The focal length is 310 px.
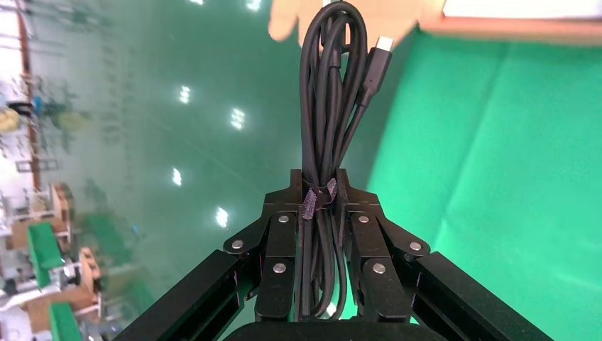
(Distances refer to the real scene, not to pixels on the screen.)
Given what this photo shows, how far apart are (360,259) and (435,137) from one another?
34.6 cm

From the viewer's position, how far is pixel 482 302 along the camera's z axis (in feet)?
0.275

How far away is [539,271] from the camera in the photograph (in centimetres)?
34.3

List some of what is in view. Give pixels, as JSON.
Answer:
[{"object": "data cable", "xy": [329, 106]}]

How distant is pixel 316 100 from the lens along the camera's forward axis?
143 millimetres

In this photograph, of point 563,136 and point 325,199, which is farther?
point 563,136

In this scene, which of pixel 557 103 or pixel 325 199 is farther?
pixel 557 103

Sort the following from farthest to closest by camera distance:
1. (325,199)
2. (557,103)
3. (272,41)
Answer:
1. (272,41)
2. (557,103)
3. (325,199)

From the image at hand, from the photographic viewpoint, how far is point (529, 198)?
341mm

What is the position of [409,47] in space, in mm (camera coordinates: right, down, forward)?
(141, -166, 404)

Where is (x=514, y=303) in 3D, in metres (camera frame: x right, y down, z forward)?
(0.253, 0.154, 0.364)

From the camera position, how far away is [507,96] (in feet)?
1.120

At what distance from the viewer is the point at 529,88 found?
1.074 feet

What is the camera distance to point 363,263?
0.327 feet

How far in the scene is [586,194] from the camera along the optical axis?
1.009 ft

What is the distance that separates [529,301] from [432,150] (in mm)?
206

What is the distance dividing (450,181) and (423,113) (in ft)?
0.313

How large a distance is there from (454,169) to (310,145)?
30.7cm
